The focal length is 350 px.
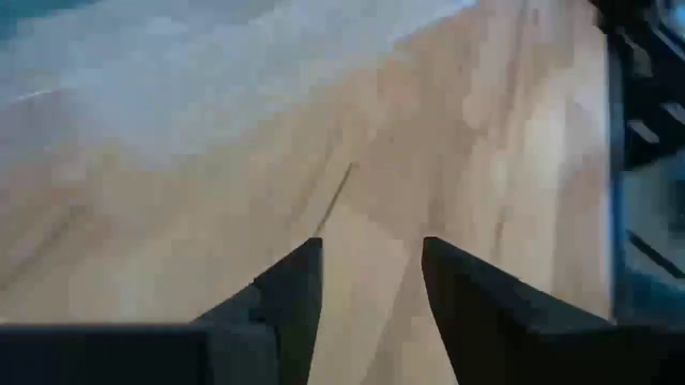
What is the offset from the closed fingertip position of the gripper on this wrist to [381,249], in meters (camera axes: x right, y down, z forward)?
(0.008, 0.009, 0.069)

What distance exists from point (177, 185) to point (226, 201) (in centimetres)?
2.2

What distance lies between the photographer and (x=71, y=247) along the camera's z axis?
0.13 metres

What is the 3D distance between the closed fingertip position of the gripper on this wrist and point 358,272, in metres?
0.06

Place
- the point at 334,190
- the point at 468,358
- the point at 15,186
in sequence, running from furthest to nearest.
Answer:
the point at 334,190 → the point at 15,186 → the point at 468,358

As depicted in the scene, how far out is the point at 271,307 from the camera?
0.204ft

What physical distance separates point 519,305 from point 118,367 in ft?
0.21

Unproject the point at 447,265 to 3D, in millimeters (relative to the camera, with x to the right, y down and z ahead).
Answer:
(26, 17, 86)

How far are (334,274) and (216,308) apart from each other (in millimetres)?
101

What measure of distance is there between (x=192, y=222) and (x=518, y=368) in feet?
0.44

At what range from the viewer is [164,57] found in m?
0.18

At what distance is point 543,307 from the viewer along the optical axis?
0.06 m

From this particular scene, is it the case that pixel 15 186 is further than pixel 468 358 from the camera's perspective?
Yes

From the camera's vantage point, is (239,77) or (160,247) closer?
(160,247)

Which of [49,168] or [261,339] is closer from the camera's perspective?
[261,339]

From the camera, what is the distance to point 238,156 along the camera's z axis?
0.557 ft

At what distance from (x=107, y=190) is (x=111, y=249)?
0.079 ft

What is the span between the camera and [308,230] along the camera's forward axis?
0.545 ft

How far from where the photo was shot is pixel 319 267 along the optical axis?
0.299ft

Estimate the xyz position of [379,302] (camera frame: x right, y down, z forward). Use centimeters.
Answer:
(1.6, 5.0, 16.3)

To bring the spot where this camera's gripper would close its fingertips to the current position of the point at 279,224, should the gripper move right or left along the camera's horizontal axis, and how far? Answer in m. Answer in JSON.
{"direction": "left", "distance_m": 0.041}

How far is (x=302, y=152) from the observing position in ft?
0.62

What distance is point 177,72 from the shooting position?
179 millimetres

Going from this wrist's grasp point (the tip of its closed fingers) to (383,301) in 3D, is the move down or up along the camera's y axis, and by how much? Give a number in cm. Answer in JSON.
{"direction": "down", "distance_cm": 3.1}

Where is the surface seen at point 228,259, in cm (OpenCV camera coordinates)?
(-5.0, 2.7, 14.9)

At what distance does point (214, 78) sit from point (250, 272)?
4.27 inches

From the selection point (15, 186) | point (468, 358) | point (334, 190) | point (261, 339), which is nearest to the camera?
point (261, 339)
